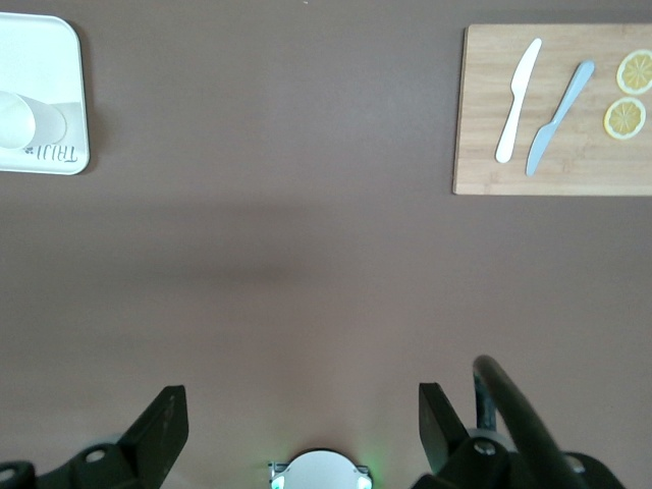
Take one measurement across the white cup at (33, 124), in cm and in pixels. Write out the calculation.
True span ≈ 6.6 cm
Endpoints: (33, 99), (33, 146)
Span in pixels = 146 - 99 = 47 px
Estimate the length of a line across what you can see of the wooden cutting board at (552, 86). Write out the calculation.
True span ≈ 24.1 cm
Endpoints: (552, 24), (552, 194)
Span in pixels = 194 - 24 = 170 px
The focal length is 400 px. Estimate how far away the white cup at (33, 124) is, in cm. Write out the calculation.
Distance = focal length · true span / span in pixels = 400 · 6.6 / 47 = 56.2 cm
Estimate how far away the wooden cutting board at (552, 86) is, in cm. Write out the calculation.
Distance = focal length · true span / span in pixels = 400 · 24.1 / 170 = 56.7 cm
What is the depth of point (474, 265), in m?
0.647
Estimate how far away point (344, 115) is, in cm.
59.1
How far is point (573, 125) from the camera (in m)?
0.584
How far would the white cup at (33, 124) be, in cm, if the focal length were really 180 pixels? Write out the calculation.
Distance = focal length · true span / span in pixels = 180 · 6.6 / 47 = 25.3 cm
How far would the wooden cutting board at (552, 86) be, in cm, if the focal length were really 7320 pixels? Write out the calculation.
Distance = focal length · true span / span in pixels = 7320 · 24.1 / 170 = 1037.7 cm
